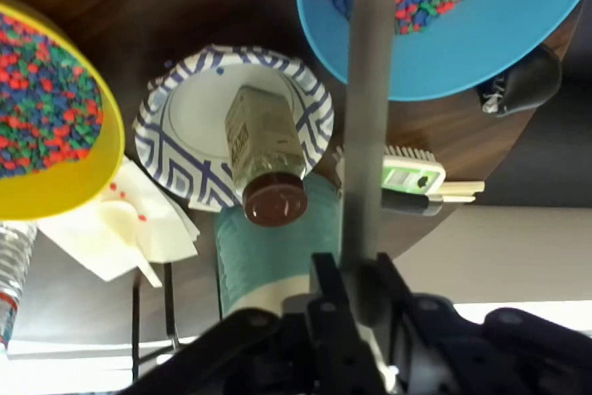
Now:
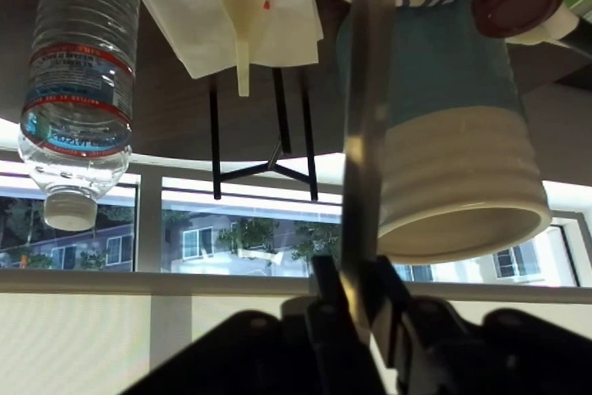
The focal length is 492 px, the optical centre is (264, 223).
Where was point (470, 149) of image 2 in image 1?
hidden
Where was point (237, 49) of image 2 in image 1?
[131, 254]
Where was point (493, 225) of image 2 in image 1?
hidden
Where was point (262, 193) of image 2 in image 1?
hidden
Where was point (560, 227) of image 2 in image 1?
hidden
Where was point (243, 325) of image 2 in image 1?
on the gripper
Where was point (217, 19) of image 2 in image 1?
[106, 235]
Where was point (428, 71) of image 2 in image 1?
[258, 253]
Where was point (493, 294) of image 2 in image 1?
out of view
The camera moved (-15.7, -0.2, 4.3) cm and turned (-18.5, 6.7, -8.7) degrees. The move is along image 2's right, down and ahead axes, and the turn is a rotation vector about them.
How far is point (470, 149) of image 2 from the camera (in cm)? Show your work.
Same point in image 1: hidden, so can't triangulate
Estimated depth: about 31.1 cm
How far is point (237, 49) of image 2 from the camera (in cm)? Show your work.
Same point in image 1: (131, 254)
Lens distortion: small
With the camera's turn undone = (131, 254) rotated by (18.5, -6.7, 8.7) degrees = (69, 63)
Disparity in x = 69 - 237 = -168 px
Pixels from centre = 69 - 264 = -195 px
Depth = (focal length * move right - pixels from centre * move ahead) / disparity = (492 * (-15.7) - (-195) * 4.3) / (-168) = (-7724.4 - (-838.5)) / (-168) = -6885.9 / (-168) = 41.0 cm
